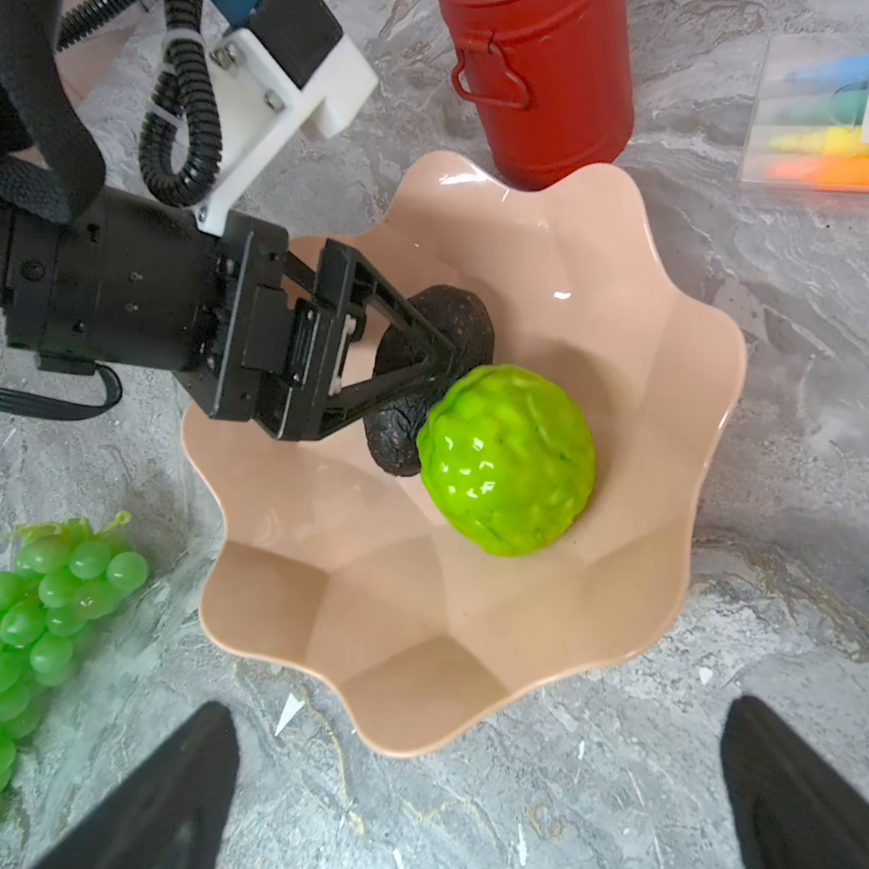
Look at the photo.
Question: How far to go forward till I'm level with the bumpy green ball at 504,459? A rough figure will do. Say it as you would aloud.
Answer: twelve centimetres

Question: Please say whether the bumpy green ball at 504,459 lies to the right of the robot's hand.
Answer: yes

